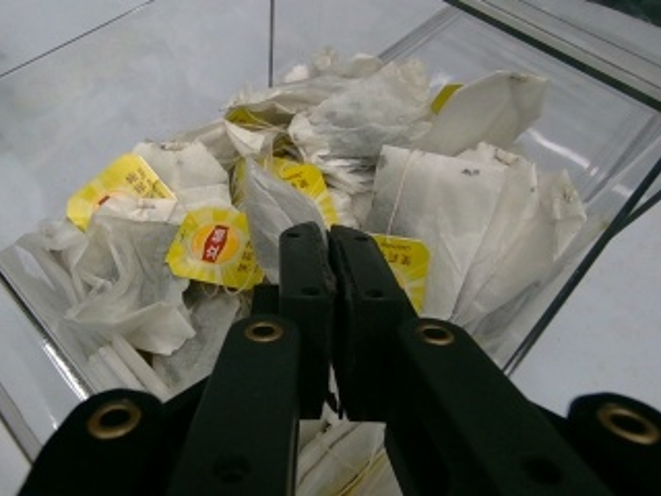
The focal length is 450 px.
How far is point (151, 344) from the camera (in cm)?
12.7
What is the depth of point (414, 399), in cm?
6.6
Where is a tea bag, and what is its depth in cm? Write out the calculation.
Pixel: (436, 191)
Opposite edges: (368, 218), (478, 244)
Size in the image = sqrt((478 - 368)^2 + (244 - 218)^2) = 113 px
True size: about 3.6 cm
Depth = focal length * true size / size in the image = 450 * 3.6 / 113 = 14.3 cm
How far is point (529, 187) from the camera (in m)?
0.136
